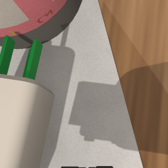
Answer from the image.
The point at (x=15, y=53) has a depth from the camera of 0.13 meters.
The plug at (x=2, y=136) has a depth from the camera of 0.09 meters.
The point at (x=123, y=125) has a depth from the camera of 0.11 meters.
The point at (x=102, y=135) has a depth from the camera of 0.11 meters.
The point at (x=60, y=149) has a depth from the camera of 0.11 meters.
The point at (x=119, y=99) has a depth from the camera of 0.11 meters.
